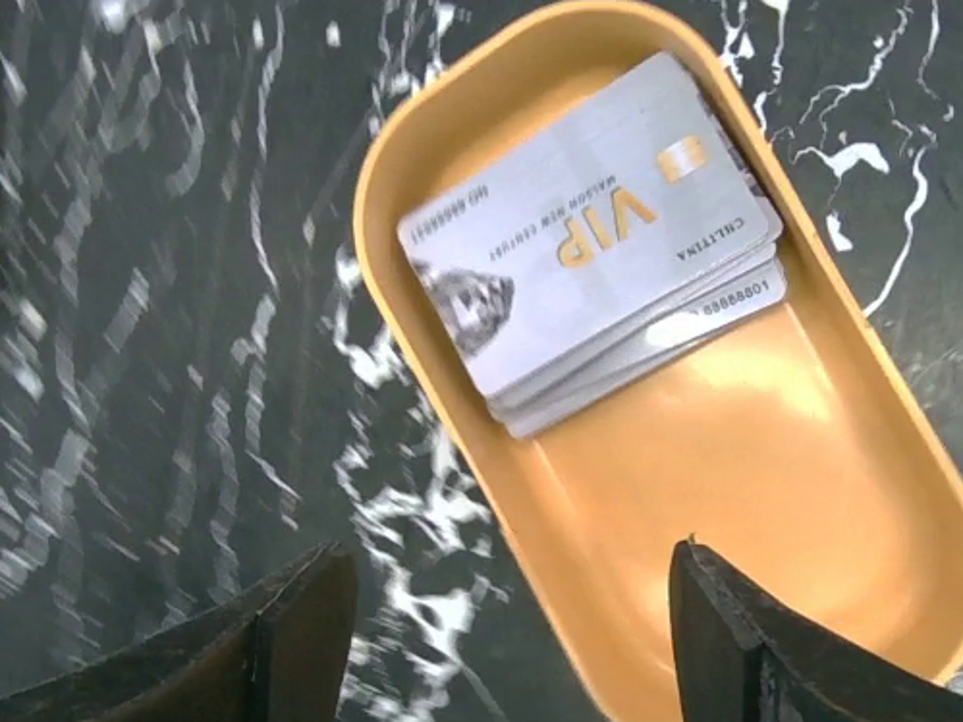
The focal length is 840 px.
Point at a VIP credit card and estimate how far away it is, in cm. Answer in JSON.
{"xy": [614, 211], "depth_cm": 21.4}
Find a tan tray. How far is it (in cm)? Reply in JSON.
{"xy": [763, 452], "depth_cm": 23.5}
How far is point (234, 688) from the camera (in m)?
0.09
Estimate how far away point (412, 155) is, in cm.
22.1
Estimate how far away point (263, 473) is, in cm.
27.7
